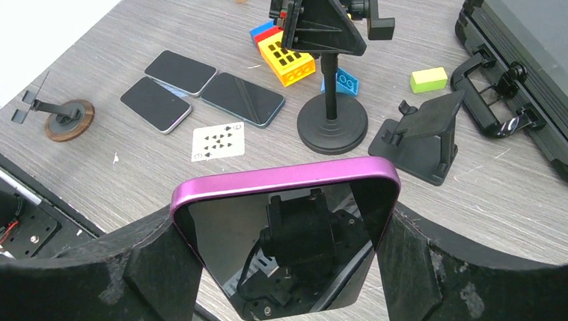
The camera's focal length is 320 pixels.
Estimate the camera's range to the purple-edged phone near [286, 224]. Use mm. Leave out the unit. 109
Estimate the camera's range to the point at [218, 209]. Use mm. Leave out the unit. 101
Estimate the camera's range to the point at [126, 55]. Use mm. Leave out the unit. 683
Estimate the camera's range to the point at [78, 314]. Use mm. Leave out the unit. 61
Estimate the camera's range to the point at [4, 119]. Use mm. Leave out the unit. 656
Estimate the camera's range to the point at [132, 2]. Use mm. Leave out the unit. 768
